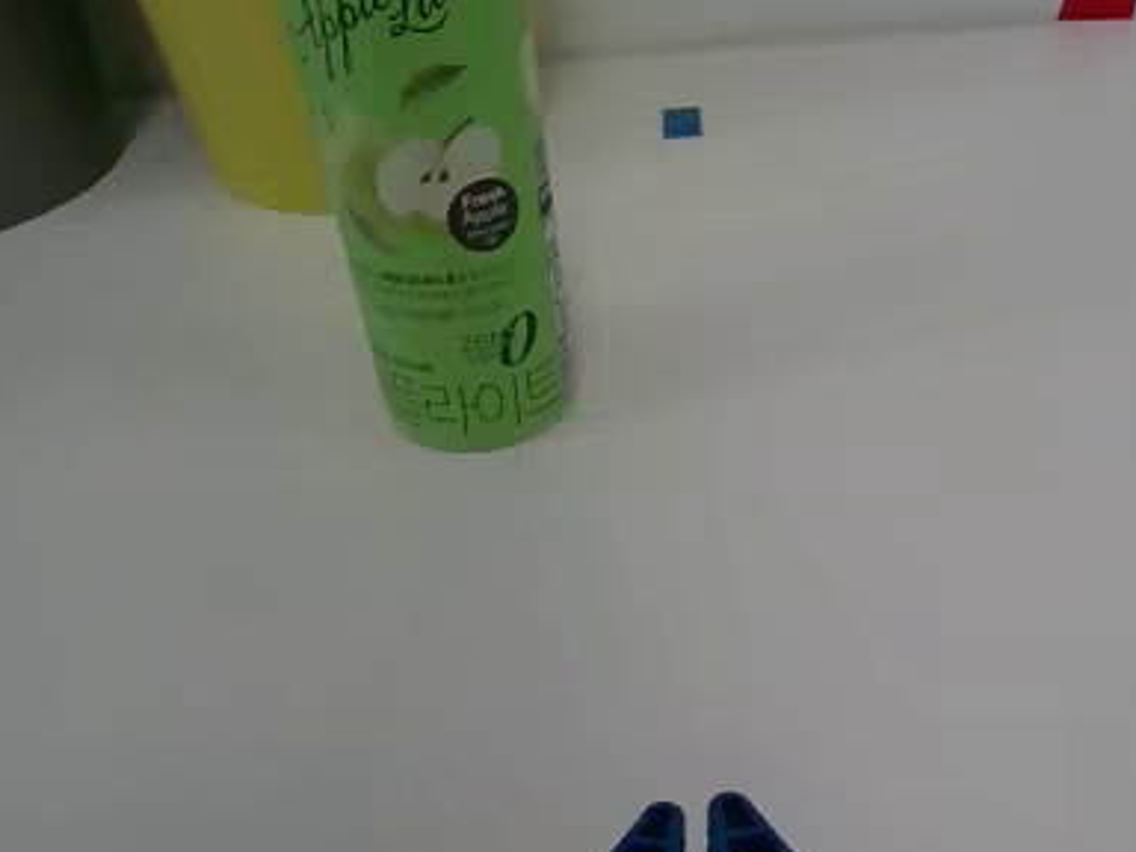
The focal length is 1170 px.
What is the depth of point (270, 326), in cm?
43.6
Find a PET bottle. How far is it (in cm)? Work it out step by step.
Pixel: (424, 110)
Endpoints: (300, 67), (529, 38)
Apparent size = √((529 − 300)² + (67 − 38)²) = 231 px
Actual size ≈ 5.9 cm
Distance from the camera = focal length × actual size / apparent size = 1170 × 5.9 / 231 = 29.9 cm
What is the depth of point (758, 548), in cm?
32.5
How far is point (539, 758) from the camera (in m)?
0.27
